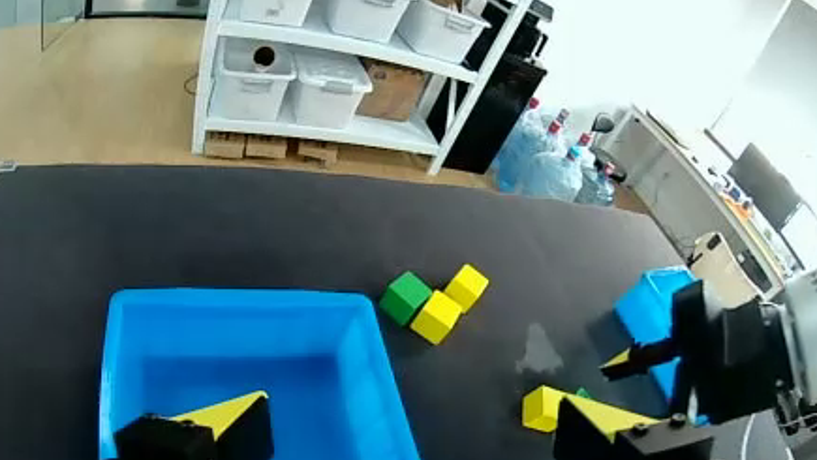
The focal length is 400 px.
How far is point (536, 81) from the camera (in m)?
1.720
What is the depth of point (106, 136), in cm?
123.2
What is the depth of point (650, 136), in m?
2.840
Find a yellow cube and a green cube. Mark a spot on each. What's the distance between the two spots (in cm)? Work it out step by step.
Yellow cube: at (438, 314), depth ≈ 33.5 cm
Green cube: at (408, 293), depth ≈ 33.9 cm
Difference across the image ≈ 3.1 cm
Depth difference = 33.9 - 33.5 = 0.4 cm
Distance = √(difference across the image² + depth difference²) = √(3.1² + 0.4²) = 3.1 cm
